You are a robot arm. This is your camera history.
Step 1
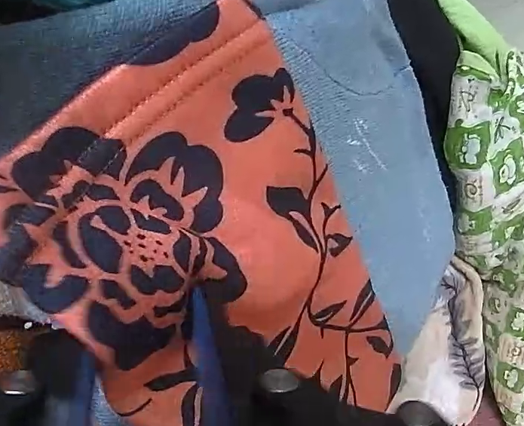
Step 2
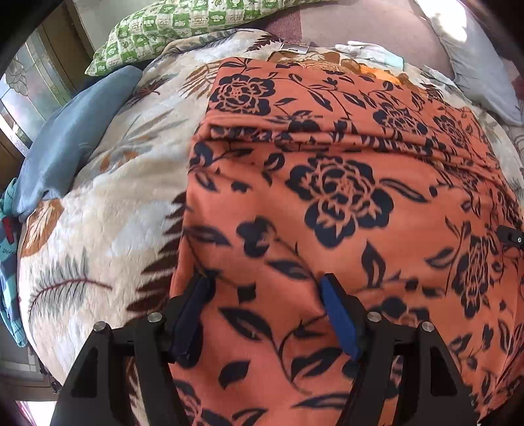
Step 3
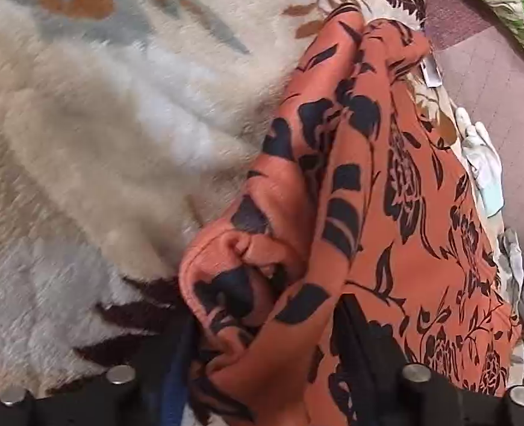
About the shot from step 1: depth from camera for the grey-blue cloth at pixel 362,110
0.254 m

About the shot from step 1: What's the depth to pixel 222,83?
0.144 m

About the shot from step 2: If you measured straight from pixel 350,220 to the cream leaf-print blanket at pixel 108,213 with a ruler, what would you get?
0.183 m

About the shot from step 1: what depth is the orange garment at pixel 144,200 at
0.122 m

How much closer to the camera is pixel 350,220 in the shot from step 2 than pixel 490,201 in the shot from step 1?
0.273 m

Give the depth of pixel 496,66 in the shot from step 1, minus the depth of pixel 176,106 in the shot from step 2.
0.182 m

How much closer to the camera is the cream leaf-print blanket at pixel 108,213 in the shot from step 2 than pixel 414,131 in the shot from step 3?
0.099 m

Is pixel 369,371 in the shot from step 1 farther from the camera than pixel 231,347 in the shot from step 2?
yep

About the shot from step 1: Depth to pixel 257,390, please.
0.084 m

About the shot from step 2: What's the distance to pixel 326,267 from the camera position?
0.112 m

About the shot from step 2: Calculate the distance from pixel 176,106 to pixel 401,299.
0.298 m

